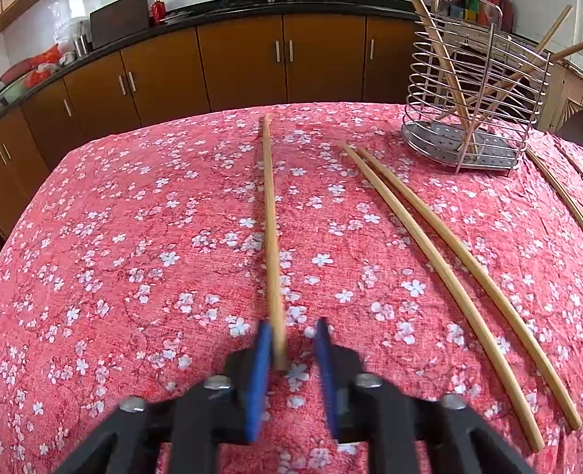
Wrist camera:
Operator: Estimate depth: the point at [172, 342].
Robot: Roughly 12.3 centimetres
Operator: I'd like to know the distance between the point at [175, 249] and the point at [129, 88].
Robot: Roughly 135.7 centimetres
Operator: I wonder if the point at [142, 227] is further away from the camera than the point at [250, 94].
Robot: No
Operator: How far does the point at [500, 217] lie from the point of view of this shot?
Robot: Roughly 17.5 centimetres
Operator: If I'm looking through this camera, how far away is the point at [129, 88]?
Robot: Roughly 106.0 centimetres
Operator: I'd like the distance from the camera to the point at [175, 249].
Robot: Roughly 16.5 centimetres
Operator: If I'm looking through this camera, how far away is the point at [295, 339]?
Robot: Roughly 12.3 centimetres
